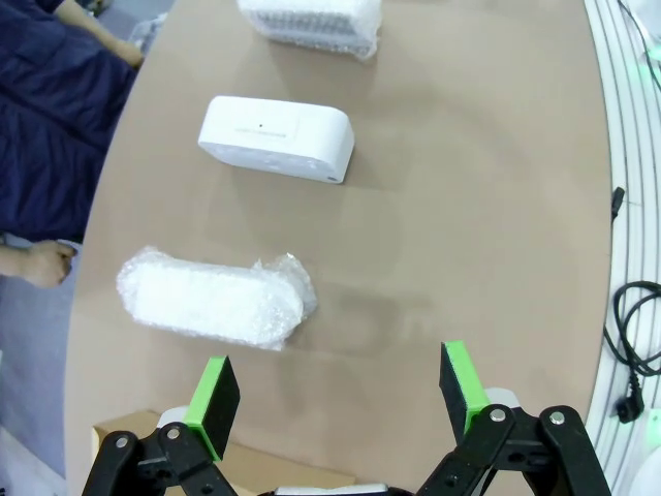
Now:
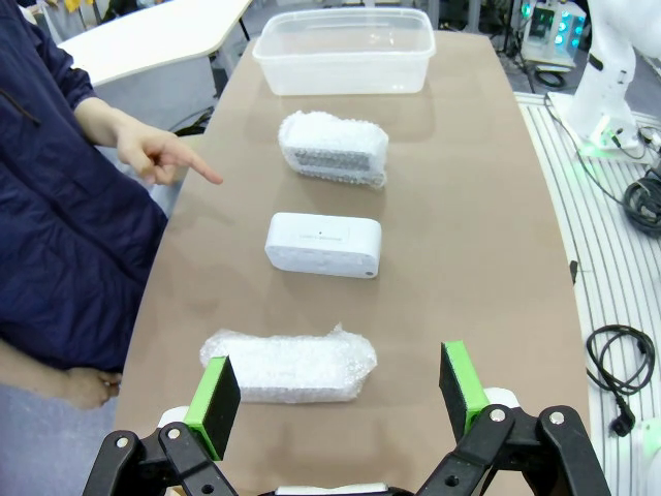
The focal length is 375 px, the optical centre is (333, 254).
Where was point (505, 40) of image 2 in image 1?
out of view
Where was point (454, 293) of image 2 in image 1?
[447, 217]
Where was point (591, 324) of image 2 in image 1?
[624, 274]
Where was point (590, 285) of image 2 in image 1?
[634, 223]
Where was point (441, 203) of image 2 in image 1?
[451, 85]
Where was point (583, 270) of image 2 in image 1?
[629, 201]
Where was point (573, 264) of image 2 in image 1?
[619, 192]
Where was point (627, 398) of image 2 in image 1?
[642, 379]
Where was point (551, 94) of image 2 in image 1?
out of view
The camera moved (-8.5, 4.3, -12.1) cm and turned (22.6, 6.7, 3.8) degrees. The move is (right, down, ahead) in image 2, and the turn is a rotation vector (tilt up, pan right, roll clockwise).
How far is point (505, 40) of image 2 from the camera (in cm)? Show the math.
In image 1: out of view, so can't triangulate
Depth ≈ 208.4 cm
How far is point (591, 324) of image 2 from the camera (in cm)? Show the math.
In image 1: (624, 274)
Lens distortion: too large to triangulate
Depth ≈ 53.2 cm
